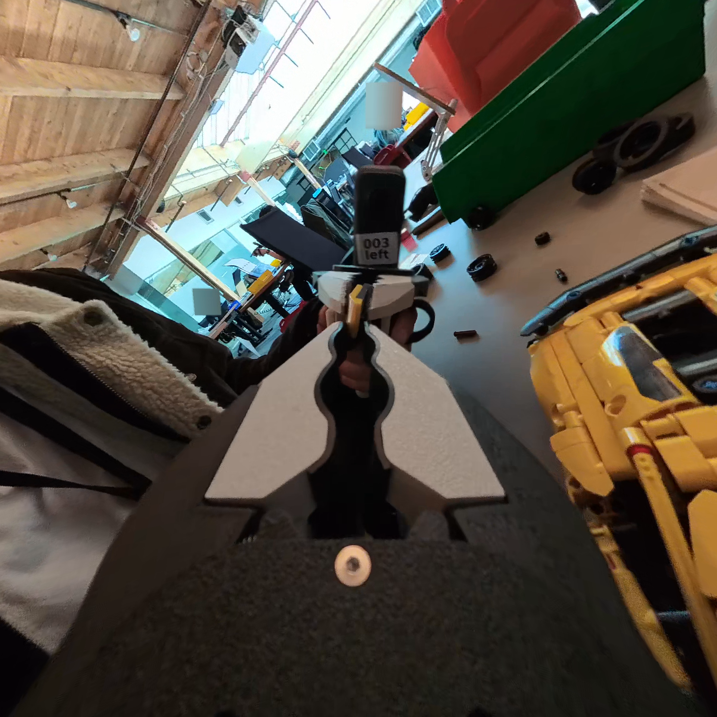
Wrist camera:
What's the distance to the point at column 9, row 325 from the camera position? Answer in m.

0.219

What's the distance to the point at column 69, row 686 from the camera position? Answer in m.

0.041

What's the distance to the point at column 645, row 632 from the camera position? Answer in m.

0.086

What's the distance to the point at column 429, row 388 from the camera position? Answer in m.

0.094

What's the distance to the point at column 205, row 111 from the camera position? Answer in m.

4.071

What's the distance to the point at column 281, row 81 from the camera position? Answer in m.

4.976

